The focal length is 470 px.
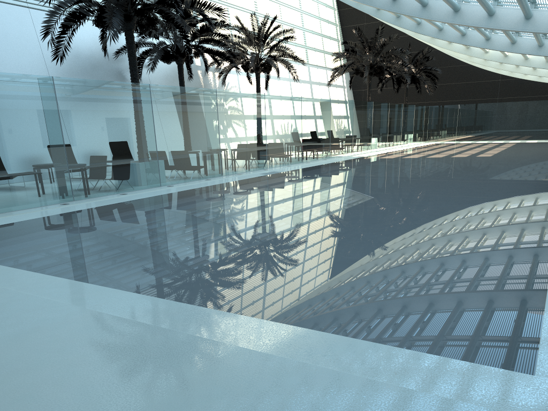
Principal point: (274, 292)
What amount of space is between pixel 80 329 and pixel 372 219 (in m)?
5.44

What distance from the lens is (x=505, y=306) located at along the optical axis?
4014mm

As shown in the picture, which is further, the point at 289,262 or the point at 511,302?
the point at 289,262

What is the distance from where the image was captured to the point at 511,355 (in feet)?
10.4

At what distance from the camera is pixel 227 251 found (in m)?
6.13

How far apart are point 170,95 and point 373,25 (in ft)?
103

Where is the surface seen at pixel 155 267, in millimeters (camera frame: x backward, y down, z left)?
(-5514, -296, 1394)

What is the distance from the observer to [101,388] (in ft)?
9.35

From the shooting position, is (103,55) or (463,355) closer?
(463,355)

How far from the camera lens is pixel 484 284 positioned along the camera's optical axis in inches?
179

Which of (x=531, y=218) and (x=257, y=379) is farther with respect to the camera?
(x=531, y=218)

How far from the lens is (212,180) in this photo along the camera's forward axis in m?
14.4

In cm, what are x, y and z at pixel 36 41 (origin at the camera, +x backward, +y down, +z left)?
(-1646, -885, 838)

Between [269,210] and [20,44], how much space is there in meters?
13.0

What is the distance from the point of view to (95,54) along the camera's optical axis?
60.6ft

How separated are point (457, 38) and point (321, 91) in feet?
57.2

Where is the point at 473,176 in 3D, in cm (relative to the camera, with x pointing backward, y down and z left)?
(-1337, -331, -573)

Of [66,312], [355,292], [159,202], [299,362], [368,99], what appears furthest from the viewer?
[368,99]

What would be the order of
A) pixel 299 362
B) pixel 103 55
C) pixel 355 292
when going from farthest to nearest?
pixel 103 55 > pixel 355 292 > pixel 299 362

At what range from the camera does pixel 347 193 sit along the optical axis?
1087cm

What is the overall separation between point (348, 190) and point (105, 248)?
6.78 meters

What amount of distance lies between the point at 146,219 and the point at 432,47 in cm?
3551

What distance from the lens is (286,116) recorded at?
60.0ft
